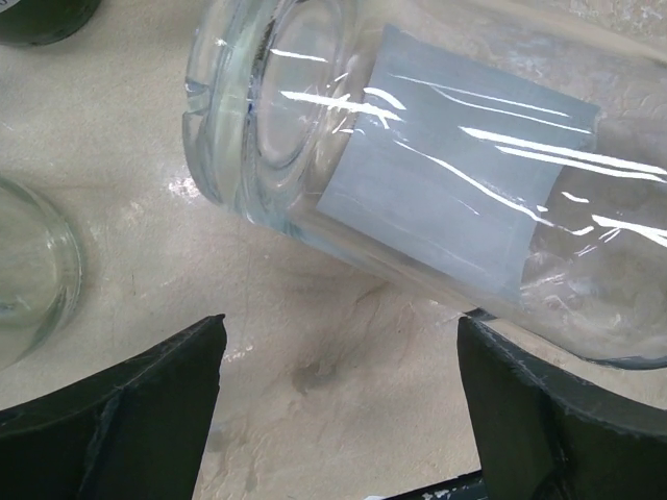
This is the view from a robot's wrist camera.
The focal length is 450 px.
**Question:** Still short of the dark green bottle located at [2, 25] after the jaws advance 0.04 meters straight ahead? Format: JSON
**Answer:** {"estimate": true}

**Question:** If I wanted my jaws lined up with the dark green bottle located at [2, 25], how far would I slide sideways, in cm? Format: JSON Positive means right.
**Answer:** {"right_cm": -12.1}

